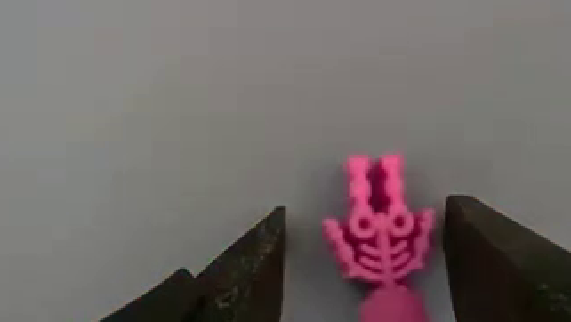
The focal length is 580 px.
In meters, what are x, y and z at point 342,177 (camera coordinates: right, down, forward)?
(0.011, 0.003, 0.111)

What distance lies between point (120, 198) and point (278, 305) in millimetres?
37

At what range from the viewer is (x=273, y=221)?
9.5 cm

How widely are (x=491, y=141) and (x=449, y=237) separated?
2.4 cm

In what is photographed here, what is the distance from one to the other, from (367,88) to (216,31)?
3.2cm

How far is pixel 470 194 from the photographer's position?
4.40 inches

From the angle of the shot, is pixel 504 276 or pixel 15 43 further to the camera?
pixel 15 43

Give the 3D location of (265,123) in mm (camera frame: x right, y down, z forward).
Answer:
(-4, -7, 112)

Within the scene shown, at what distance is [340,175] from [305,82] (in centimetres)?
2.0

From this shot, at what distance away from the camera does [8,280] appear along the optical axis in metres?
0.105

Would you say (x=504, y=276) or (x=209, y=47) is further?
(x=209, y=47)

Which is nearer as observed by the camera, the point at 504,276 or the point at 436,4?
the point at 504,276

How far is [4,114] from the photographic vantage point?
4.30 inches

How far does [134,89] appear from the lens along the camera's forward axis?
0.111 m

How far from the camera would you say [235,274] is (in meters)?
0.074

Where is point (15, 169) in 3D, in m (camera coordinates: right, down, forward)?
(-0.050, 0.002, 0.108)

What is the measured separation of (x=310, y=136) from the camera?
112 millimetres

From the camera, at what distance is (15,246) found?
4.18 inches

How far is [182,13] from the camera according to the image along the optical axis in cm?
11.4

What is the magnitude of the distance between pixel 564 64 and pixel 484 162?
0.092 ft
